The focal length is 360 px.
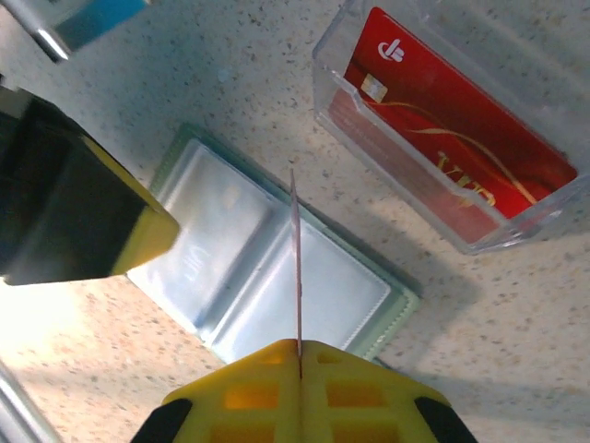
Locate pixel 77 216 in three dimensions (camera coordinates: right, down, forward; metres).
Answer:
(-0.083, -0.003, 0.136)

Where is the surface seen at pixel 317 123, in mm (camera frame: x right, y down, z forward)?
(11, -52, 185)

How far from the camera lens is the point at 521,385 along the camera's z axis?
0.540 ft

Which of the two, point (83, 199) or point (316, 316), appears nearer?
point (83, 199)

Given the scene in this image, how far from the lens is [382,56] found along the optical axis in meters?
0.136

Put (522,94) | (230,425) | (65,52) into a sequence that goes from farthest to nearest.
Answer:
(522,94), (65,52), (230,425)

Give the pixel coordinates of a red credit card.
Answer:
(297, 250)

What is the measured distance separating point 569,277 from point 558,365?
40 millimetres

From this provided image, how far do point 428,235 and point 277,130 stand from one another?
94mm

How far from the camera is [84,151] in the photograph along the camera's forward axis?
0.129 m

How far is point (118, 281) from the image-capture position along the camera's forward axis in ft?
0.779

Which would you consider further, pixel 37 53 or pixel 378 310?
pixel 37 53

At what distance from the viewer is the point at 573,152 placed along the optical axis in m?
0.151

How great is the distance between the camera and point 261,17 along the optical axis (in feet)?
0.626

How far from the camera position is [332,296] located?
0.182 m

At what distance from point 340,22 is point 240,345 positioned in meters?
0.173

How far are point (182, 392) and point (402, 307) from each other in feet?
0.423

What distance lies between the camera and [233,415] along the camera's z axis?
58 millimetres
